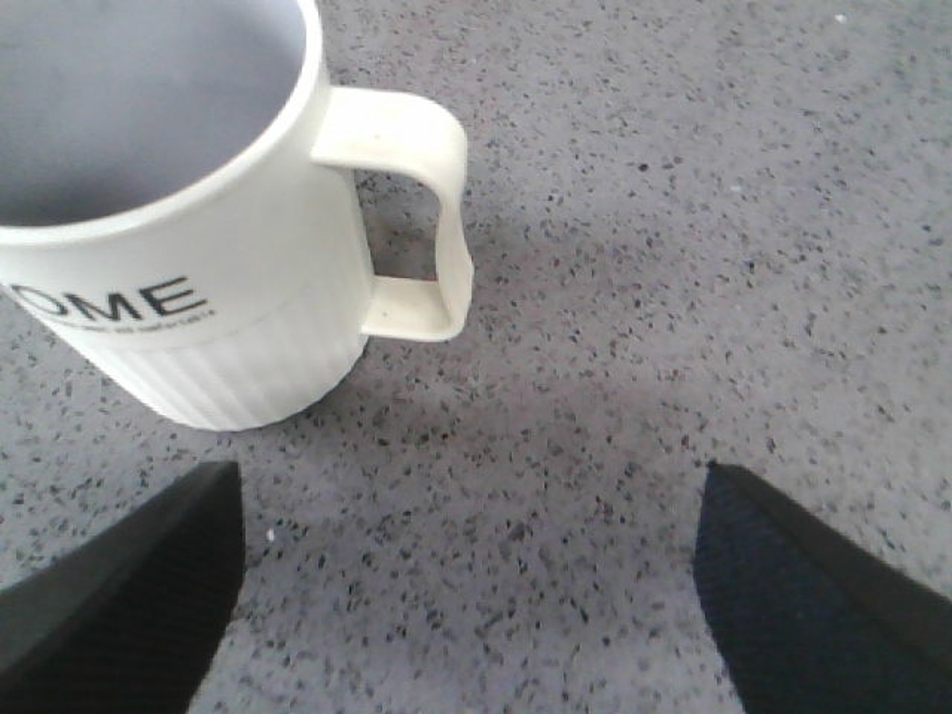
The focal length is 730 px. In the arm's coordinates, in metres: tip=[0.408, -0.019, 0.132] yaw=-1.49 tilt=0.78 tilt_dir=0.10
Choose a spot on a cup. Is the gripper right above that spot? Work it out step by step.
Cup: at (195, 283)
Spot straight below the gripper: (495, 588)
Gap right in the picture ≈ -0.052 m
Gap up in the picture ≈ 0.046 m
Picture right, in the arm's axes = (cos(yaw), sin(yaw)) = (cos(-1.49), sin(-1.49)) = (0.081, -0.997)
Picture up, in the arm's axes = (-sin(yaw), cos(yaw)) = (0.997, 0.081)
Move = gap right × picture right + gap up × picture up = -0.052 × (0.081, -0.997) + 0.046 × (0.997, 0.081) = (0.042, 0.056) m
Target = tip + move = (0.408, -0.019) + (0.042, 0.056) = (0.450, 0.037) m
Distance to move = √(0.042² + 0.056²) = 0.070 m
Lined up (within 0.02 m)? 0.070 ≥ 0.02, so no
